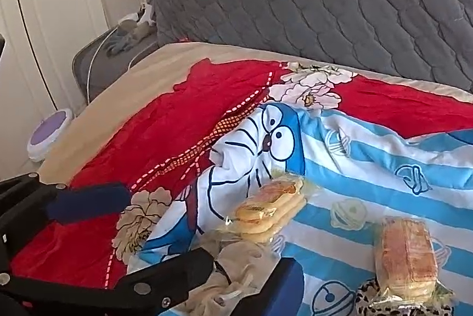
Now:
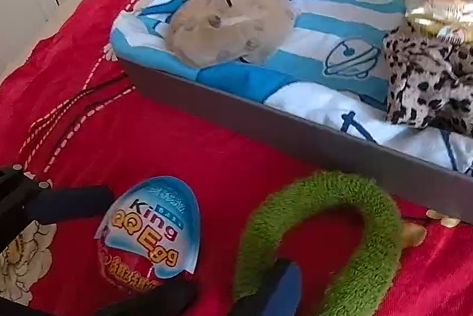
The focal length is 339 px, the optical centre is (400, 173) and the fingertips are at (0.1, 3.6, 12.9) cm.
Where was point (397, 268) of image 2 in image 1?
out of view
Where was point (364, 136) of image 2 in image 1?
out of view
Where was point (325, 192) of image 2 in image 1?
out of view
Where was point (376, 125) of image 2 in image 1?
out of view
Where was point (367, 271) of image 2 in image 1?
out of view
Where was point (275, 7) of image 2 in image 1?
[262, 262]
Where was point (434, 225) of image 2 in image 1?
out of view
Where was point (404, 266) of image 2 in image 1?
out of view
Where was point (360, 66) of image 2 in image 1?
[340, 313]
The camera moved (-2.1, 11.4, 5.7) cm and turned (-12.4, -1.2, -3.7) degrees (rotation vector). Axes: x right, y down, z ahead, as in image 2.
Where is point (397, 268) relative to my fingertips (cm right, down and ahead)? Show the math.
In image 1: out of view, so can't triangulate
Depth by eye ≈ 13.8 cm
Right of the camera = (x - centre x) * depth / focal length = (397 - 400) * 13.8 / 339 = -0.1 cm
Down from the camera = (y - centre y) * depth / focal length = (268 - 173) * 13.8 / 339 = 3.9 cm
Offset = (right, down, depth) - fingertips = (-0.1, 3.9, 13.8) - (0.1, 3.6, 12.9) = (-0.2, 0.3, 0.9) cm
Between the fingers? maybe
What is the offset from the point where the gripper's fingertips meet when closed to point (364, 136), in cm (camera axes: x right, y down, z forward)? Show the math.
In image 1: out of view, so can't triangulate
Depth by eye ≈ 14.5 cm
Right of the camera = (x - centre x) * depth / focal length = (364 - 400) * 14.5 / 339 = -1.5 cm
Down from the camera = (y - centre y) * depth / focal length = (136 - 173) * 14.5 / 339 = -1.6 cm
Offset = (right, down, depth) - fingertips = (-1.5, -1.6, 14.5) - (0.1, 3.6, 12.9) = (-1.6, -5.2, 1.6) cm
Between the fingers? no
